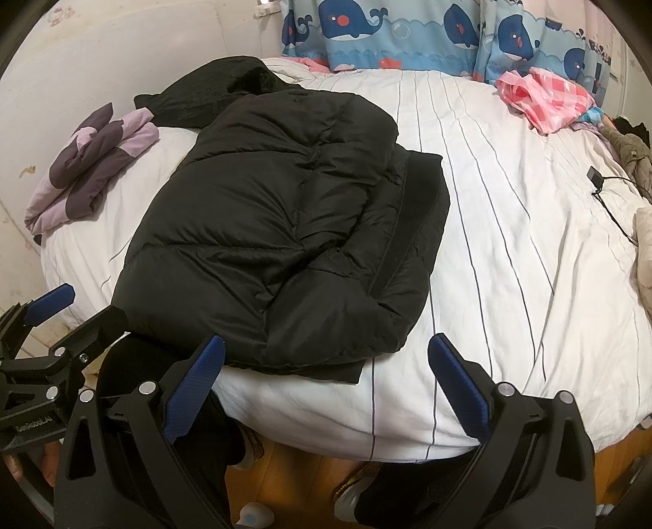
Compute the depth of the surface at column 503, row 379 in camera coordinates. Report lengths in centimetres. Looks like 17.3 cm.
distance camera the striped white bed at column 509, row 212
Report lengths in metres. Estimated at 0.287 m.
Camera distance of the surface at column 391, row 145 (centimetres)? Roughly 23.7 cm from the viewpoint.
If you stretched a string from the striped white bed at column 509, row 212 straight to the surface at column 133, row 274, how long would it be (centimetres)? It comes to 45.1 cm.
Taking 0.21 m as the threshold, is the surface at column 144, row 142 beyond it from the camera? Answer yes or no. yes
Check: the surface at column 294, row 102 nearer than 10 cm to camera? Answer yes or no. no
